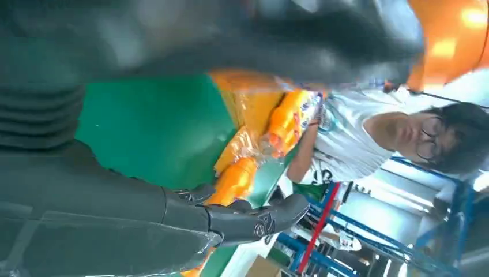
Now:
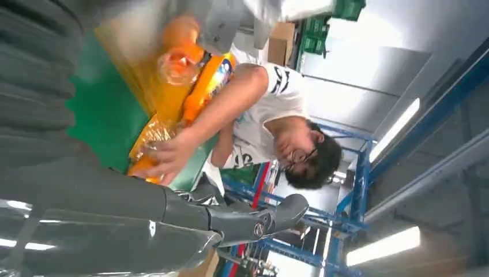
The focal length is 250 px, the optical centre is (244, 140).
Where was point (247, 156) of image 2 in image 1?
[327, 172]
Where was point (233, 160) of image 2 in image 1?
[311, 176]
